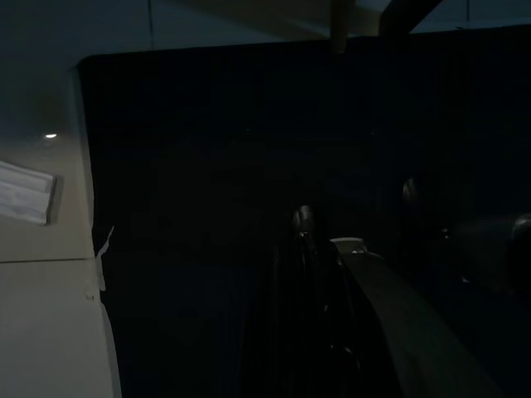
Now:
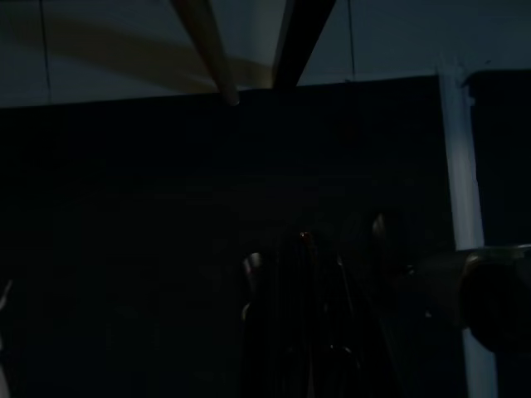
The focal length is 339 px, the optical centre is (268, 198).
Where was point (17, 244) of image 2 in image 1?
[121, 190]
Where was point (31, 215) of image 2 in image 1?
[135, 163]
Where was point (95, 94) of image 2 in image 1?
[198, 41]
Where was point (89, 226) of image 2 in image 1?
[189, 175]
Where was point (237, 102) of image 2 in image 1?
[343, 50]
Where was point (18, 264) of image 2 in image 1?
[122, 211]
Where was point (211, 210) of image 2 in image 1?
[312, 162]
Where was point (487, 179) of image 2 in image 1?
out of view
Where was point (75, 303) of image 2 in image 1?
[174, 250]
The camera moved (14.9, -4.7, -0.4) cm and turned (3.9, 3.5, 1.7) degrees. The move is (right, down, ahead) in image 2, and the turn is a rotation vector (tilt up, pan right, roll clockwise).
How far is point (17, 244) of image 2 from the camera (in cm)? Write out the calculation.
Match in image 1: (121, 190)
Lens distortion: small
With the camera's turn undone = (121, 190) rotated by (-3.9, -3.5, -1.7) degrees = (96, 218)
Parallax in x = 96 - 17 = 79 px
Pixels from centre = 96 - 268 = -172 px
Depth = (focal length × move right - pixels from centre × move ahead) / parallax = (339 × 14.9 - (-172) × (-0.4)) / 79 = (5051.1 - 68.8) / 79 = 4982.3 / 79 = 63.1 cm
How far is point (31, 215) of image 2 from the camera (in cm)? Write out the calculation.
Match in image 1: (135, 163)
Lens distortion: small
With the camera's turn undone = (135, 163) rotated by (-3.9, -3.5, -1.7) degrees = (110, 190)
Parallax in x = 110 - 31 = 79 px
Pixels from centre = 110 - 268 = -158 px
Depth = (focal length × move right - pixels from centre × move ahead) / parallax = (339 × 14.9 - (-158) × (-0.4)) / 79 = (5051.1 - 63.2) / 79 = 4987.9 / 79 = 63.1 cm
